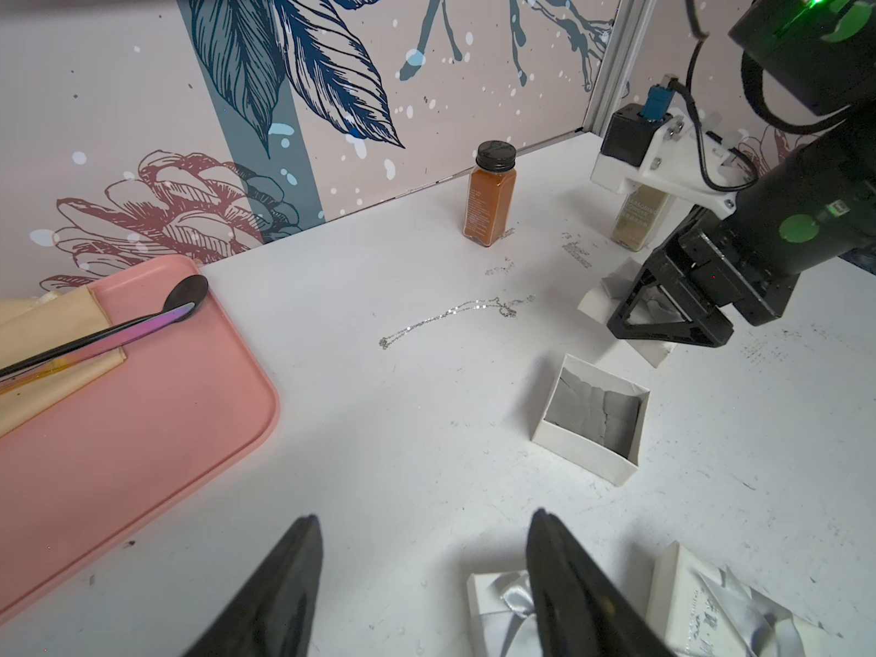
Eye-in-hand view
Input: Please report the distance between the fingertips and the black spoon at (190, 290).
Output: 37.9 centimeters
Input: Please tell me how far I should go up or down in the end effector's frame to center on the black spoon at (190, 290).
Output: down: 5.7 centimeters
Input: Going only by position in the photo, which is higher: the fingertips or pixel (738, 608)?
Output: the fingertips
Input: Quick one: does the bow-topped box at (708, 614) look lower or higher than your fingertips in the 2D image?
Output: lower
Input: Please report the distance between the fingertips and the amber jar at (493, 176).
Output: 37.5 centimeters
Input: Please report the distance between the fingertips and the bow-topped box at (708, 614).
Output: 21.6 centimeters
